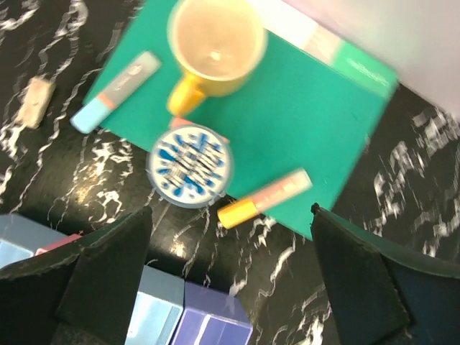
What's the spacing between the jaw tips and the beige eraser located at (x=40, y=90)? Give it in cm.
29.3
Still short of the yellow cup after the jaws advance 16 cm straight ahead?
Yes.
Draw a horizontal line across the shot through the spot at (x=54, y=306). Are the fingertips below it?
No.
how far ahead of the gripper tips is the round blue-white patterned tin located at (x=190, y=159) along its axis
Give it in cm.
6.6
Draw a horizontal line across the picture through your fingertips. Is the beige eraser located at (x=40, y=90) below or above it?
Above.
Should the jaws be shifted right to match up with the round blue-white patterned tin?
No.
